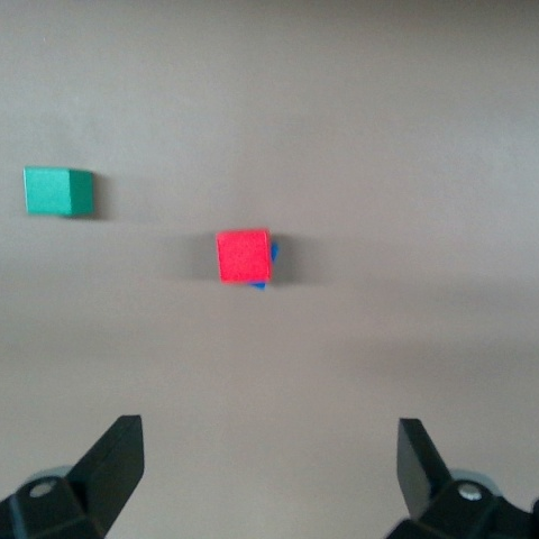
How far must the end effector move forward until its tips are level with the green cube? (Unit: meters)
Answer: 0.314 metres
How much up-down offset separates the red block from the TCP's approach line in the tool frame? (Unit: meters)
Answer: Up 0.049 metres
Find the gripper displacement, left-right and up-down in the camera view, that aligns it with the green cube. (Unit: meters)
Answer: Left 0.249 metres; up 0.110 metres
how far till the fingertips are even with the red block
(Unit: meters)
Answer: 0.287 metres
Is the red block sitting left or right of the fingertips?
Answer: Left
